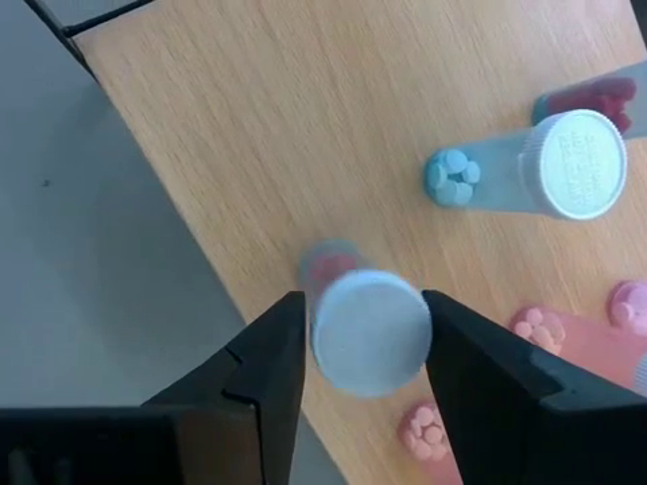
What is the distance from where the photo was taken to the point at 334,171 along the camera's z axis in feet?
0.49

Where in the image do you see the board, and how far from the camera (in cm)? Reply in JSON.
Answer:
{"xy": [240, 160], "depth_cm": 14.3}

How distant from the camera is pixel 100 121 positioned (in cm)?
17.3

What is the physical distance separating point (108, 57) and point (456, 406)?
135 millimetres

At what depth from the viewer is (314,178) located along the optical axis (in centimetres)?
14.9

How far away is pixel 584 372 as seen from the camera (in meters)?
0.07

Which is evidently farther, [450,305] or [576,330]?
[576,330]

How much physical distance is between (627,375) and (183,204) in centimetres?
14.2

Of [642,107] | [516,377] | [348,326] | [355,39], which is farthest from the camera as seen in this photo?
[355,39]

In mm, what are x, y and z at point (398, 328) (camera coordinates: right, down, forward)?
(15, 17, 90)

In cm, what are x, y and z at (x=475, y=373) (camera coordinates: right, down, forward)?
(2.7, 2.3, 7.7)

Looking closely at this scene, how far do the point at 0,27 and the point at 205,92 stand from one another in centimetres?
9.1

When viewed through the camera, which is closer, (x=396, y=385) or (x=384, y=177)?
(x=396, y=385)

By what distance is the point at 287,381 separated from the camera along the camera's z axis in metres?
0.08

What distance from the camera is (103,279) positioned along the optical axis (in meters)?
0.18

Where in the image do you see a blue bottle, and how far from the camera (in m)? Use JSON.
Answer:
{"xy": [537, 170], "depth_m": 0.100}

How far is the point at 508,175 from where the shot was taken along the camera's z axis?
0.11m

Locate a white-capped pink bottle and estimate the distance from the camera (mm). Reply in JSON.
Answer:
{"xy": [367, 330], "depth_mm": 89}

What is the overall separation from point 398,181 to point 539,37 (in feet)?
0.27

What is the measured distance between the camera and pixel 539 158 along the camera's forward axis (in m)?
0.10
